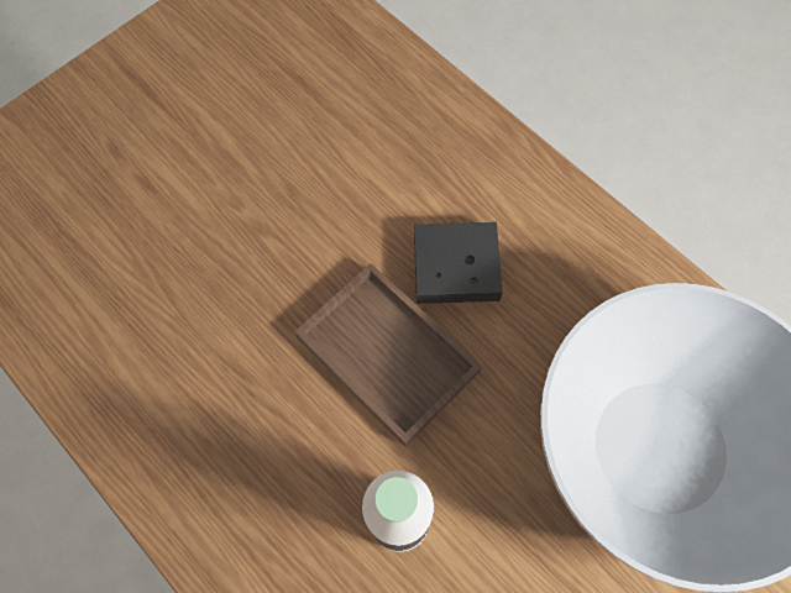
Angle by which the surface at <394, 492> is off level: 0°
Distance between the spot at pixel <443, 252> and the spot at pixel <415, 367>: 0.12 m
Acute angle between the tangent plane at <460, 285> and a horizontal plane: 0°
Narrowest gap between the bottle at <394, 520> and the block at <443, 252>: 0.19 m
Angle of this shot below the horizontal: 68°
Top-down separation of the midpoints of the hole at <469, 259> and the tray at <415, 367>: 0.12 m
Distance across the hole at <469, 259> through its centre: 0.01 m
